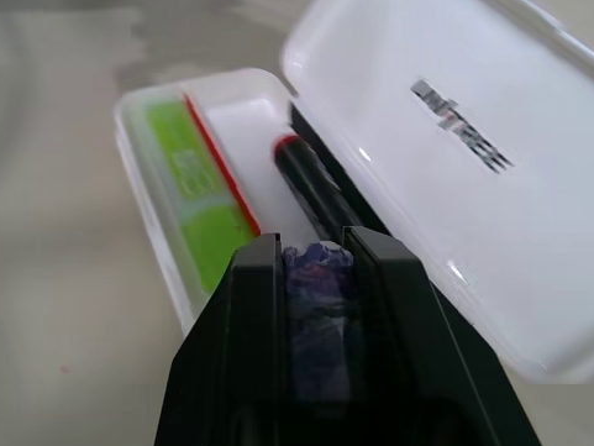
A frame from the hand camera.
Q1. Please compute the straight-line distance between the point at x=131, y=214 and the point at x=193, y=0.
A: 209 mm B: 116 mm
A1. A: 209 mm

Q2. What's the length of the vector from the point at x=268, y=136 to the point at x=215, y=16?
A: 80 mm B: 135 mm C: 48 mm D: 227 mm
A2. B: 135 mm

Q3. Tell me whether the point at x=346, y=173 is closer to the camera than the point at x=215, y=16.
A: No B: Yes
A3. B: Yes

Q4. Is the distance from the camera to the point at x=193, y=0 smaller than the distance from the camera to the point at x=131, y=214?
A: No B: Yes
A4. A: No

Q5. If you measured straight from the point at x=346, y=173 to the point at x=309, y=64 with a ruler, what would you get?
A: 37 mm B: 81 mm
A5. B: 81 mm

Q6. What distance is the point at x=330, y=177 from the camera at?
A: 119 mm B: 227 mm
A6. B: 227 mm

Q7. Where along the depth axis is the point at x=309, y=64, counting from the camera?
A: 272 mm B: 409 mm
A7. A: 272 mm

